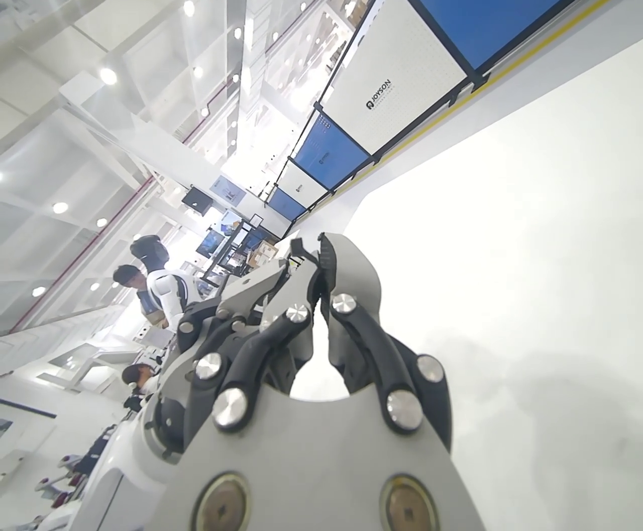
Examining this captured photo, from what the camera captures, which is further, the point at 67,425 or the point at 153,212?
the point at 153,212

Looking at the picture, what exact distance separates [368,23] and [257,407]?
8.817 ft

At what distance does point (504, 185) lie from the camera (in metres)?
0.287

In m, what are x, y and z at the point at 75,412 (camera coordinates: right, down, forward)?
(-4.094, 2.542, 3.576)

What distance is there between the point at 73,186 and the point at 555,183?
582.5 centimetres

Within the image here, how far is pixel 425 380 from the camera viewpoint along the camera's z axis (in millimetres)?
68

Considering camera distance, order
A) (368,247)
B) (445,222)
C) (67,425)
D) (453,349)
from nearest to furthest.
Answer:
(453,349)
(445,222)
(368,247)
(67,425)

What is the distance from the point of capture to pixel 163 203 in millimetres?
5005

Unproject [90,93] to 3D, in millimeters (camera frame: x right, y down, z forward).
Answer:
(-3177, -2171, 2961)

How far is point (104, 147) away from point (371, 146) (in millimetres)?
4434

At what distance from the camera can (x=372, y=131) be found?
2.588 meters

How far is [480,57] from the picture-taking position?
5.614ft

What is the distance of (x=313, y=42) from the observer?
4690mm

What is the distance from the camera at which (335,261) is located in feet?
0.354

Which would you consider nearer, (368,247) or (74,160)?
(368,247)

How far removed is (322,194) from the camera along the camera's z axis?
3903mm

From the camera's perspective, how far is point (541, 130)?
284 millimetres

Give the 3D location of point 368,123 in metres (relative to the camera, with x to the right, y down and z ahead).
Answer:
(0.476, -1.470, 2.543)

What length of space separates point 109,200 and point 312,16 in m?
5.545

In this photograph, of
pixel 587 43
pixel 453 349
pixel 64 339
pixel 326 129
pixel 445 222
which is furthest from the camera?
pixel 64 339

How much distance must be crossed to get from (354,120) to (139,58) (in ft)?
12.921

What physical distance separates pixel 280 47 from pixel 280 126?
1460 millimetres
